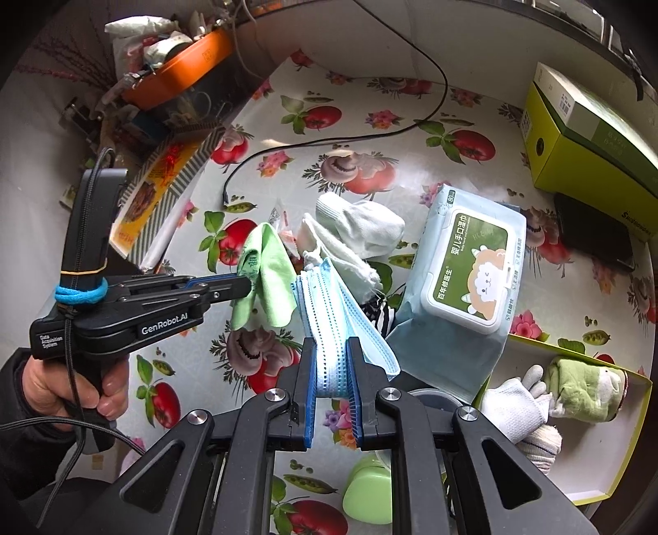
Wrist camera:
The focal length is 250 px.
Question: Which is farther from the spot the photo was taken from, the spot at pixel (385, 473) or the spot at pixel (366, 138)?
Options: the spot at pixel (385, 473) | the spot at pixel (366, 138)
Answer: the spot at pixel (366, 138)

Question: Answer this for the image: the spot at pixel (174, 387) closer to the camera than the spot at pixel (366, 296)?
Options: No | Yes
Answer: No

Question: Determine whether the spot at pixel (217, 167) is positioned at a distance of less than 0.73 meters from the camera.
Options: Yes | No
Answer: Yes

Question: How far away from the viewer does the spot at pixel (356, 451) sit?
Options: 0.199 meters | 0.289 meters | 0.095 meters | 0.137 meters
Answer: 0.199 meters

